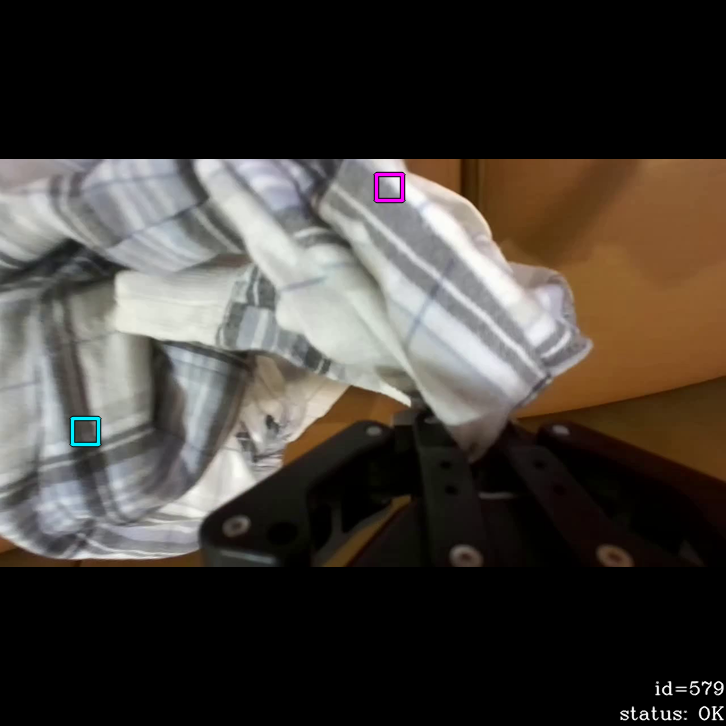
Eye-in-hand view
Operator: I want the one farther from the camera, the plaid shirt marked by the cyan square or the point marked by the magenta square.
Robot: plaid shirt marked by the cyan square
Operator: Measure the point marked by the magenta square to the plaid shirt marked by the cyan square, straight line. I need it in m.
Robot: 0.178
